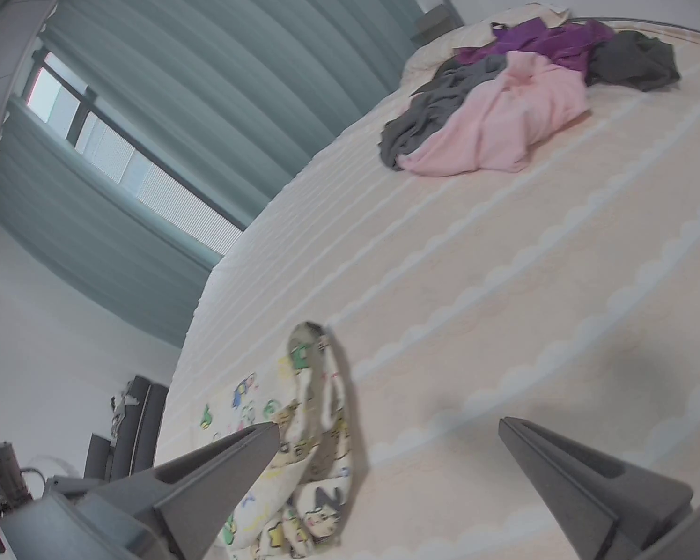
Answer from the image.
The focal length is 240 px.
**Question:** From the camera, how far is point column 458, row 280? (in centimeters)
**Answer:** Roughly 19.3 centimeters.

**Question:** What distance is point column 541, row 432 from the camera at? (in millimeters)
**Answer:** Roughly 55 millimeters.

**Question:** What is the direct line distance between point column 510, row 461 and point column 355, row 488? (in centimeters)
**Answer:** Roughly 11.6 centimeters.

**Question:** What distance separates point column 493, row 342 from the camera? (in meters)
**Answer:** Roughly 0.143 meters.

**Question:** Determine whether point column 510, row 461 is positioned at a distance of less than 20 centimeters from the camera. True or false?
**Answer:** True.

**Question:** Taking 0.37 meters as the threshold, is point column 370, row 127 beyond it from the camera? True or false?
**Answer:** True.

